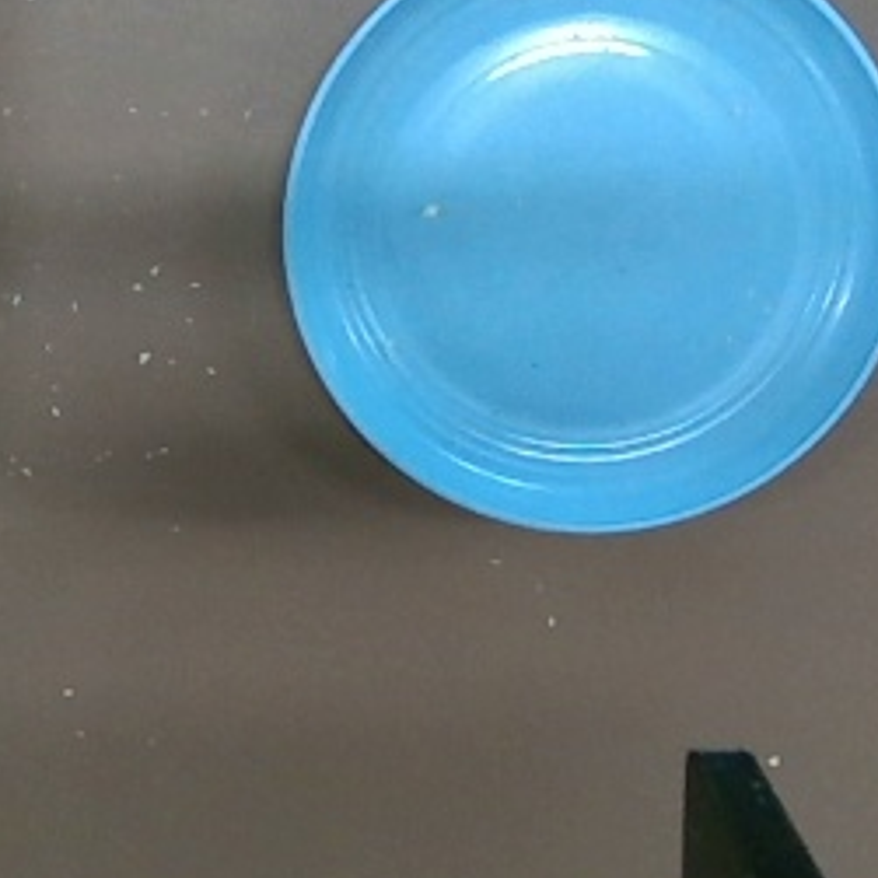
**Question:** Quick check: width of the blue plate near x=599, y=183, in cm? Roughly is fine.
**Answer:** 20 cm

